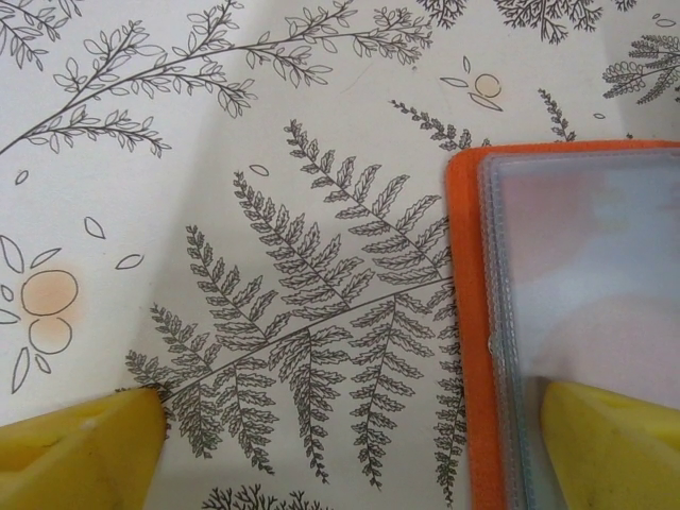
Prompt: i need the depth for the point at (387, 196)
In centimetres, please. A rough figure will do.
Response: about 11 centimetres

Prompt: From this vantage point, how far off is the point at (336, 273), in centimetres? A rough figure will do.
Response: about 10 centimetres

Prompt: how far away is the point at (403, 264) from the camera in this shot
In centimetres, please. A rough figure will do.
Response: about 11 centimetres

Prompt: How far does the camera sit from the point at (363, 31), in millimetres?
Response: about 116 millimetres

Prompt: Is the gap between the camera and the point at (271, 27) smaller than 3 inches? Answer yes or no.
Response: no

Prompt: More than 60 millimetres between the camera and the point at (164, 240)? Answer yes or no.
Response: yes

